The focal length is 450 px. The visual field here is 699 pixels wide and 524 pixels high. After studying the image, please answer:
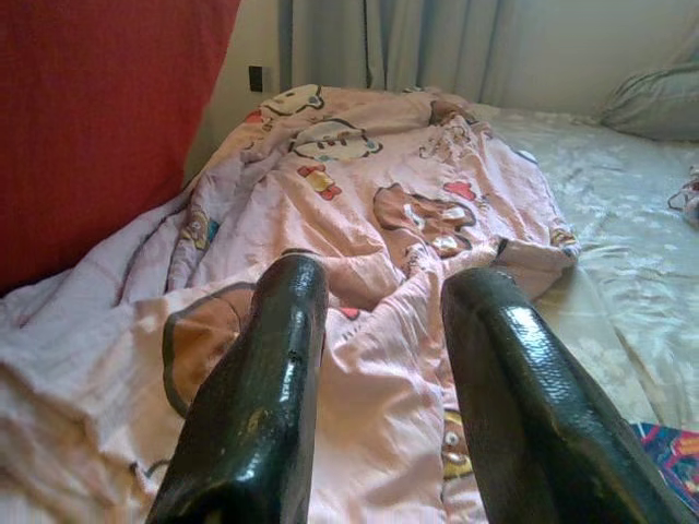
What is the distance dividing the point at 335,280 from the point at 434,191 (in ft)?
1.256

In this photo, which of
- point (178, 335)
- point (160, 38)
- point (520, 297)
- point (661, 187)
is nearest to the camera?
point (520, 297)

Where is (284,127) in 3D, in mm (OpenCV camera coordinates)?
(-144, -289, 916)

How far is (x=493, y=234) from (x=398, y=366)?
372 mm

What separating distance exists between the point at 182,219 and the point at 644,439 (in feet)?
2.073

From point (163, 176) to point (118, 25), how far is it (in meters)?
0.248

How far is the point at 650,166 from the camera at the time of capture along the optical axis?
3.474ft

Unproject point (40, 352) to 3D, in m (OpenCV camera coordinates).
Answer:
(-0.261, 0.072, 0.365)

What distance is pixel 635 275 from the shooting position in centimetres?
70.2

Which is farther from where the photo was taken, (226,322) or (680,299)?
(680,299)

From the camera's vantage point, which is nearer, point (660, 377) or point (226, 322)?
point (226, 322)

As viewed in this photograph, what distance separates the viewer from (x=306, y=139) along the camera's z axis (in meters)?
0.933

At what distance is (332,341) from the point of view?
1.427 feet

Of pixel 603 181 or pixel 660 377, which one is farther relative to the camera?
pixel 603 181

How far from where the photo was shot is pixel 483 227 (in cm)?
74.5

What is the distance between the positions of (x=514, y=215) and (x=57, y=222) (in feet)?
2.229

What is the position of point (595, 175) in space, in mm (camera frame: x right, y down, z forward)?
(551, -207, 996)

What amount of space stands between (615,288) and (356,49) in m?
1.029

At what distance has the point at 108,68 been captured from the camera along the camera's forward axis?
1.448 feet

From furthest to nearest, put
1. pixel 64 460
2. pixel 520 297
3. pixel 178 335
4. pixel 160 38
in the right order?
pixel 160 38 > pixel 178 335 > pixel 64 460 > pixel 520 297

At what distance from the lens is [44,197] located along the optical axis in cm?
44.0

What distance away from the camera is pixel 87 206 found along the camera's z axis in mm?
509

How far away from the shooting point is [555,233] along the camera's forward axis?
0.735 metres
